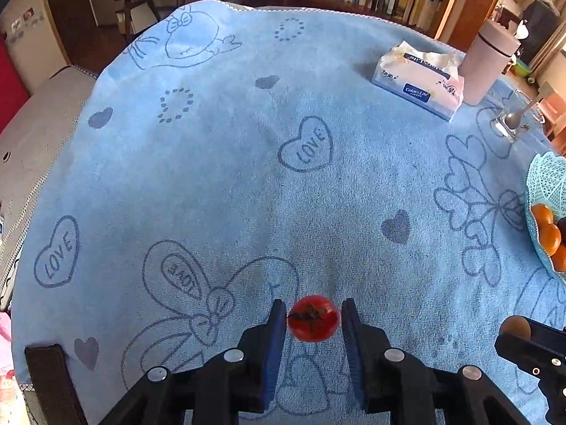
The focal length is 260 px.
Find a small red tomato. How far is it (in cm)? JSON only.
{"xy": [314, 316], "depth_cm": 11.1}
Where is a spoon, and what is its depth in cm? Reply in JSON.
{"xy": [512, 119], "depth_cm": 29.1}
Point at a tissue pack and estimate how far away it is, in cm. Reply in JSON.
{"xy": [429, 80], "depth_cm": 26.8}
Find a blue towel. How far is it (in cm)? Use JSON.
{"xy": [235, 167], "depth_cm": 24.4}
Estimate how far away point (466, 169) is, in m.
0.28
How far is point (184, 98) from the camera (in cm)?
26.3
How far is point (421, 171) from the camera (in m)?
0.27
